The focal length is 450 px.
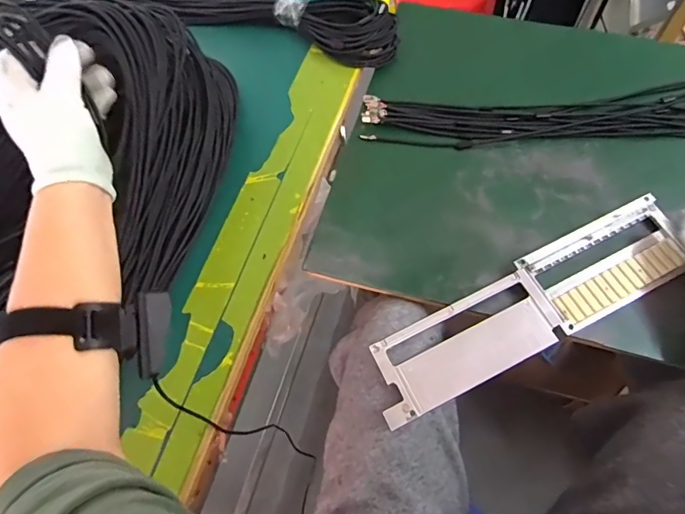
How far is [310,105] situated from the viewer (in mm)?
641

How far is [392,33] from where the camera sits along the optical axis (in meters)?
0.663

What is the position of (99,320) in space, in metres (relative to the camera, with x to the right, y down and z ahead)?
(-0.180, 0.047, 0.342)

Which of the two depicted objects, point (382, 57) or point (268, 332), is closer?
point (382, 57)

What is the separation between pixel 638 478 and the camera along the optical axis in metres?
0.468

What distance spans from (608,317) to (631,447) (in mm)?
143

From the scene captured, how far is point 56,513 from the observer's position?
0.840 ft

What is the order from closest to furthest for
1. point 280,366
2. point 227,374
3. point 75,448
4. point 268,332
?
point 75,448 < point 227,374 < point 268,332 < point 280,366

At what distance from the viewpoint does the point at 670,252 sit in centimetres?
51.2

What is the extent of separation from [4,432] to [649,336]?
58.6 centimetres

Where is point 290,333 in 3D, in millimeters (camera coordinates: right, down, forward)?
(-105, 156, 926)

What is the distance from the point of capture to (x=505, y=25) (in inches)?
28.14

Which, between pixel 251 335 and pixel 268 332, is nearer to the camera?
pixel 251 335

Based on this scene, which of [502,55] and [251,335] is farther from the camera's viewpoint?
[502,55]

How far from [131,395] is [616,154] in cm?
67.3

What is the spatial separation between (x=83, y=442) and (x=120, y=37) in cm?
37.3

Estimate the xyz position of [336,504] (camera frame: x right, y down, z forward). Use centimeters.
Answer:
(-0.6, 27.3, 49.9)

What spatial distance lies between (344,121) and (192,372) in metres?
0.380

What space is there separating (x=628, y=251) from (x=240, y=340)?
462 millimetres

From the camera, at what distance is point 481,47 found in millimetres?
752

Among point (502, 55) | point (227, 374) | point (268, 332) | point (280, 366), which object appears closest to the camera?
point (227, 374)

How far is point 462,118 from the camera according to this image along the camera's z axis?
2.031ft

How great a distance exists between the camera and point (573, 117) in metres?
0.602
